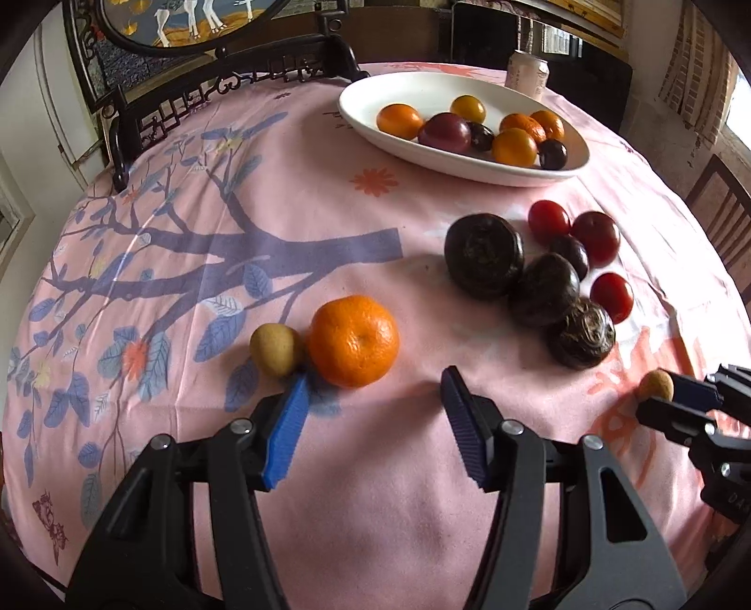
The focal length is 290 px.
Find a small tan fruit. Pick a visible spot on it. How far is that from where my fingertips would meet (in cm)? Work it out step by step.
Where the fingertips would meet: pixel (375, 372), depth ≈ 13.1 cm
Small tan fruit: pixel (276, 350), depth ≈ 11.5 cm
Ahead = object depth − fingertip depth = 11.5 − 13.1 = -1.6 cm
Right of the fingertips ≈ -4.1 cm
Down from the fingertips ≈ -1.3 cm
Straight-line distance = √(ahead² + right² + down²) = √((-1.6)² + (-4.1)² + (-1.3)²) = 4.6 cm
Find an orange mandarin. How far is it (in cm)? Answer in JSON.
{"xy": [355, 339], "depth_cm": 10.7}
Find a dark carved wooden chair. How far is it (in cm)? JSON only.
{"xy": [274, 58], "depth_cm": 29.8}
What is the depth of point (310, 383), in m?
0.124
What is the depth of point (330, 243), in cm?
16.8
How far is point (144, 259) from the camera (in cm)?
17.2
